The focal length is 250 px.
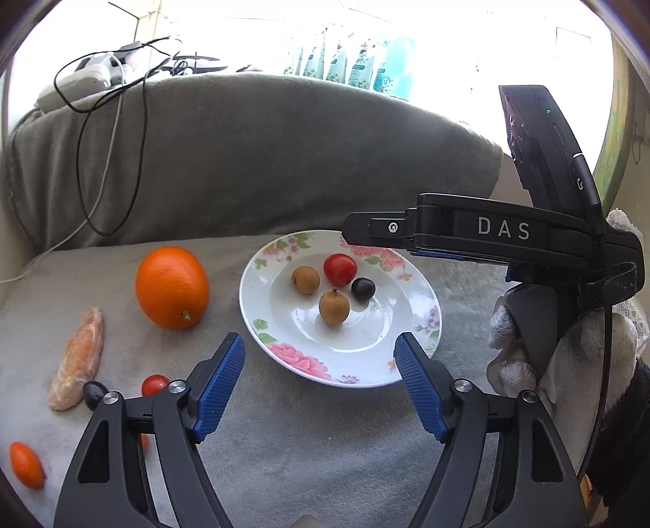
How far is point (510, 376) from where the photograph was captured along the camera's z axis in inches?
3.83

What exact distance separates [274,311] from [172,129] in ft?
0.714

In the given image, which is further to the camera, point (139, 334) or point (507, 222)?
point (139, 334)

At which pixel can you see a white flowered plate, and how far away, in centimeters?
[410,291], 23.8 centimeters

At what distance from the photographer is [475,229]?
0.234ft

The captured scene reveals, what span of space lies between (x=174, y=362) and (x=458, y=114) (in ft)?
5.180

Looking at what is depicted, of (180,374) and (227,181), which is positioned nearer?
(180,374)

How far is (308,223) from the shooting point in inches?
13.31

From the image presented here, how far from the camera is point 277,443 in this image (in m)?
0.133

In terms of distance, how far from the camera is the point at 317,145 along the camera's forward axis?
267mm

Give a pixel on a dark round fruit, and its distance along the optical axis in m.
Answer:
(363, 288), 0.233 m

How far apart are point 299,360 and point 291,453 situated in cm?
6.6

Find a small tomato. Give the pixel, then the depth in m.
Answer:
(155,384), 0.127 m

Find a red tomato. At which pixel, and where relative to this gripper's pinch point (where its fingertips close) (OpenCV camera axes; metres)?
[340, 269], offset (0.019, -0.036, 0.109)

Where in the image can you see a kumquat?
(27, 464)

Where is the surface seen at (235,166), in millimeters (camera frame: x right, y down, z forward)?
(-97, -118, 254)

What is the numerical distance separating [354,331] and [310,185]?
189 mm

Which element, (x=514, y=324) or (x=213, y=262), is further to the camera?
(x=213, y=262)

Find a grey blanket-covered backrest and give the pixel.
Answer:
(252, 162)

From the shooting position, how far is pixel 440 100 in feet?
3.225

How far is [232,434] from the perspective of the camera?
0.131m

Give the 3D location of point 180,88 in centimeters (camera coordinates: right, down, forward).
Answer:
(-14.3, -18.5, 17.3)

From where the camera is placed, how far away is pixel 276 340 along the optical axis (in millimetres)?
170
